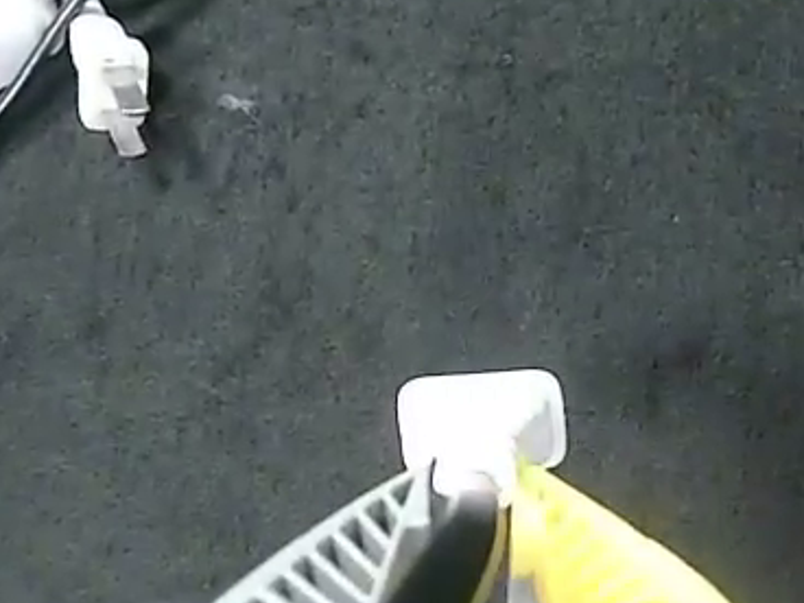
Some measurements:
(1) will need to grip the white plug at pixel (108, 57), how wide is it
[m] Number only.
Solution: 0.017
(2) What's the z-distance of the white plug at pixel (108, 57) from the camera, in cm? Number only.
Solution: 22.7
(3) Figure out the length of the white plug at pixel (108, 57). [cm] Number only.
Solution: 3.4
